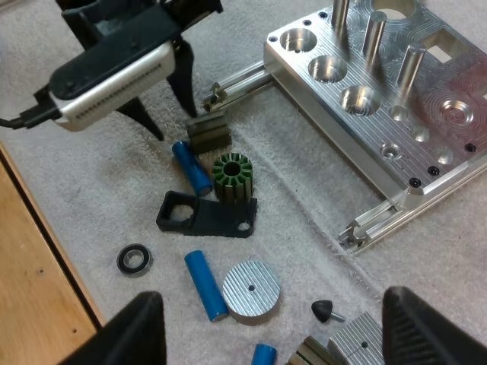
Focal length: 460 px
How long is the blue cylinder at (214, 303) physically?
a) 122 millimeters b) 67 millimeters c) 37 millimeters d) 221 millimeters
b) 67 millimeters
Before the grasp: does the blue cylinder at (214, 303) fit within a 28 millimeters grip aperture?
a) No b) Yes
b) Yes
